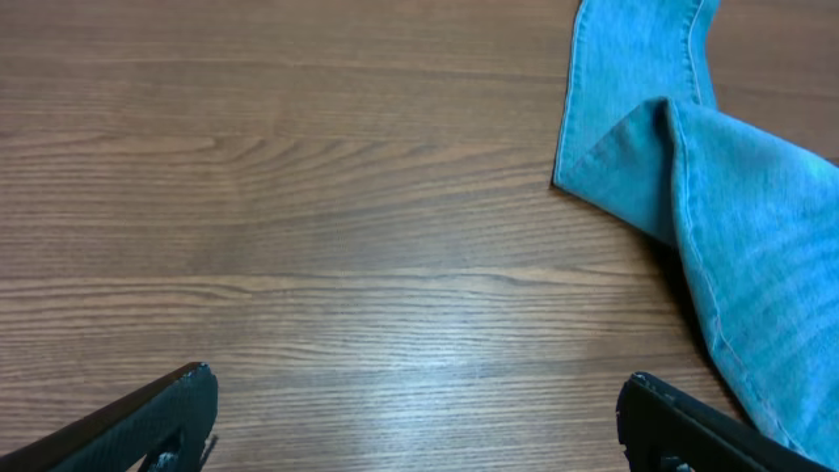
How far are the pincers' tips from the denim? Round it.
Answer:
Distance is 33 centimetres.
